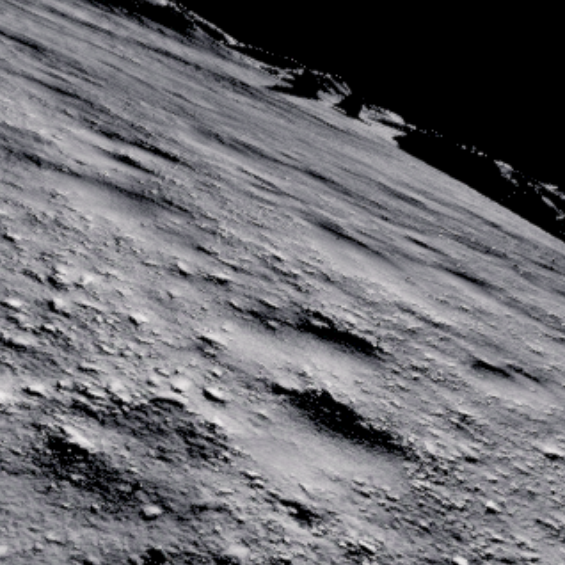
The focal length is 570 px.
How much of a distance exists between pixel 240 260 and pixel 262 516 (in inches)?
106

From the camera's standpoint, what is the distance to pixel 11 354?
220 centimetres

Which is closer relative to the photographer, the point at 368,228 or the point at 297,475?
the point at 297,475

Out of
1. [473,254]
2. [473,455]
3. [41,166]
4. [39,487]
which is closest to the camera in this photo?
[39,487]

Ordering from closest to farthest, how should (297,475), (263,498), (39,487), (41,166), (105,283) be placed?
1. (39,487)
2. (263,498)
3. (297,475)
4. (105,283)
5. (41,166)

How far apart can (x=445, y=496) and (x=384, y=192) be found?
10065 mm

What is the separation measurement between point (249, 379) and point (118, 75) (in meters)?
11.5

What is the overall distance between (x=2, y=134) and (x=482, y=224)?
1136 cm

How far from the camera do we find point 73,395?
6.84 ft

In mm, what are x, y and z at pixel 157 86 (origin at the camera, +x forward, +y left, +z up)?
(13913, 2719, 4245)

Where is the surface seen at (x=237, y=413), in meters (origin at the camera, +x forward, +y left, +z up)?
(2.35, 0.18, -0.55)

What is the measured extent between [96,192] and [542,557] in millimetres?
3858

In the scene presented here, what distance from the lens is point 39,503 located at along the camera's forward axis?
156 centimetres

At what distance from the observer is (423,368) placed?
11.9 feet

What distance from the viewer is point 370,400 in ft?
9.51

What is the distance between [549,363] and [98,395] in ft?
13.6

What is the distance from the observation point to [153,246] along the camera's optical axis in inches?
154

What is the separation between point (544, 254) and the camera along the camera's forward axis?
13.3 metres

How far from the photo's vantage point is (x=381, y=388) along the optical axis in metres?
3.09

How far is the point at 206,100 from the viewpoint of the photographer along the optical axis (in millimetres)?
15304

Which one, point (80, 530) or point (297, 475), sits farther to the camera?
point (297, 475)

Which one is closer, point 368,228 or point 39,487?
point 39,487

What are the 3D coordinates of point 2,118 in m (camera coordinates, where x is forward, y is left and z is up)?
(5.58, 2.45, 1.39)
